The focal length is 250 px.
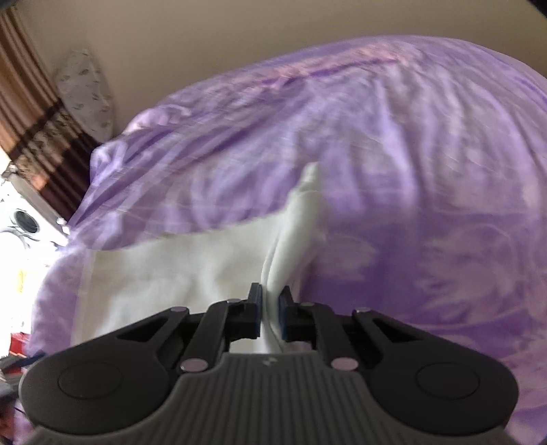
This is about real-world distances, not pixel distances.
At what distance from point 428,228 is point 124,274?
0.470 meters

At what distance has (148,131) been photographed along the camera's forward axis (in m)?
0.644

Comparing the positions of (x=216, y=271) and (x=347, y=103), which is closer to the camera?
(x=216, y=271)

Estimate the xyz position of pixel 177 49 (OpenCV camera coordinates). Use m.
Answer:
(-0.568, -1.126, 1.225)

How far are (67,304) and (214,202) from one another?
1.238 ft

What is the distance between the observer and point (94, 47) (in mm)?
1073

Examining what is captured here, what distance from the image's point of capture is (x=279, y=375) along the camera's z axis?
0.052 meters

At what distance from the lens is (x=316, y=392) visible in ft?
0.152

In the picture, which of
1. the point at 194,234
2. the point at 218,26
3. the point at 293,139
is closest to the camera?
the point at 194,234

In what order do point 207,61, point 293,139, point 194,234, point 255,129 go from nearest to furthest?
point 194,234
point 293,139
point 255,129
point 207,61

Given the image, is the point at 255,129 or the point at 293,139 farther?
the point at 255,129

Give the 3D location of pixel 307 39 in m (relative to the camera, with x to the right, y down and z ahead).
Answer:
(0.228, -1.122, 1.193)

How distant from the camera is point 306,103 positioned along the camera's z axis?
0.530 metres

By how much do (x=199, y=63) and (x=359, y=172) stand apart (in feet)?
4.844

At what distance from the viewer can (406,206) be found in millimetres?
293

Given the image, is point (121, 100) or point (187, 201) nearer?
point (187, 201)

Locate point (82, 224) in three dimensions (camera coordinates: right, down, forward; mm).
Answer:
(-465, -14, 513)

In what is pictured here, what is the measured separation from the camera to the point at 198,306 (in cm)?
31.5

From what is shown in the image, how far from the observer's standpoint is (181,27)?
1.114m

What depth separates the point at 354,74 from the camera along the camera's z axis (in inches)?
21.48

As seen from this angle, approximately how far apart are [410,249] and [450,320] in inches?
3.77

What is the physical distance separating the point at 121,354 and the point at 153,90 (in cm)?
185.1

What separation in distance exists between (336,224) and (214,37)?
4.904ft
